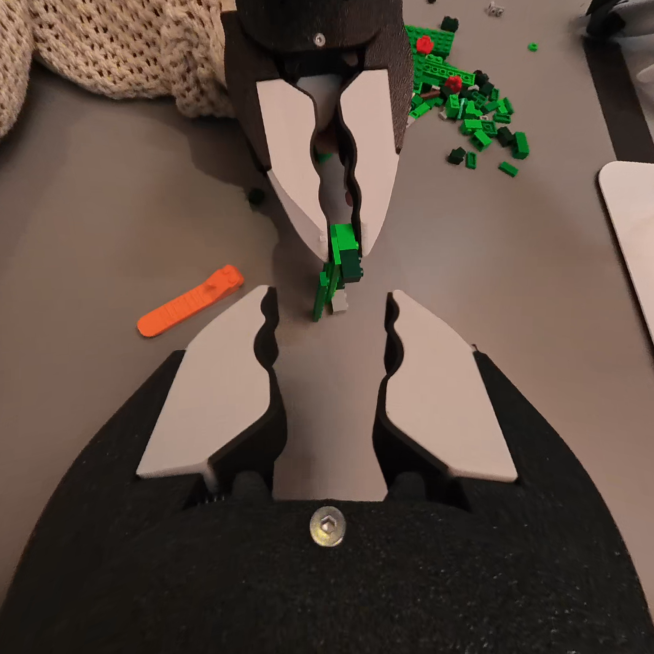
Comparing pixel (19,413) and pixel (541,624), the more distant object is pixel (19,413).
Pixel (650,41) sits 0.342m from the camera.
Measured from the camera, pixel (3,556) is 0.167m away.
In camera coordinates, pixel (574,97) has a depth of 0.305m.
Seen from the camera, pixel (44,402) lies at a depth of 0.189m.
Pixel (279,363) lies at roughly 0.207m from the camera.
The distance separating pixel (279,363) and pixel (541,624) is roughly 0.177m.
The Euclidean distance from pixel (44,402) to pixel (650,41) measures 0.689m.
